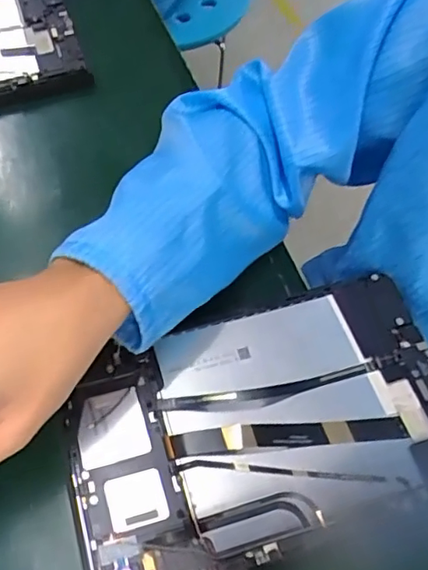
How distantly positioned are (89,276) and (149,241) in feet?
0.134

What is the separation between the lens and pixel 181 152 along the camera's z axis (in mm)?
371

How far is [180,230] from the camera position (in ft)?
1.066

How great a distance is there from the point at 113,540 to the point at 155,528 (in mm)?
24

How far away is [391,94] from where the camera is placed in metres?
0.348

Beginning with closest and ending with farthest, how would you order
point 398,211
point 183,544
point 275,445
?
point 183,544
point 275,445
point 398,211

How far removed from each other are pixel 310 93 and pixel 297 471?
242 mm

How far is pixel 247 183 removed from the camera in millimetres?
378

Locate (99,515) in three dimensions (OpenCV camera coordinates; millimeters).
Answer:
(-65, 131, 314)

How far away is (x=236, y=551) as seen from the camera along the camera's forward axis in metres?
0.313

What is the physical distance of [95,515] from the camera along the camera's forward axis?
0.313m

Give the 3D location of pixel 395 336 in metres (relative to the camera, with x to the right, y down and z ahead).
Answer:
(0.120, 0.034, 0.389)

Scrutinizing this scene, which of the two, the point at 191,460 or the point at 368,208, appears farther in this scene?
the point at 368,208

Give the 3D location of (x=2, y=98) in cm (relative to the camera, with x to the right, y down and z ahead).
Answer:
(-19.2, -16.9, 48.5)

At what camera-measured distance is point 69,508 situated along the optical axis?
0.314 metres

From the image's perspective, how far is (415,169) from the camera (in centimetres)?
35.3

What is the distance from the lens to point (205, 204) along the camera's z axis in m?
0.338

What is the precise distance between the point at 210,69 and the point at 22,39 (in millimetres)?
751

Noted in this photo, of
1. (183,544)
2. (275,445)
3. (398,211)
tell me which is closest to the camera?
(183,544)

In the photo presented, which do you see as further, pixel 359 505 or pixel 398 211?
pixel 398 211

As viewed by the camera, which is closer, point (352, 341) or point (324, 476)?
point (324, 476)

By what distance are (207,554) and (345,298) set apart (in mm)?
191

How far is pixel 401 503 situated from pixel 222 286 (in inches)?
6.60
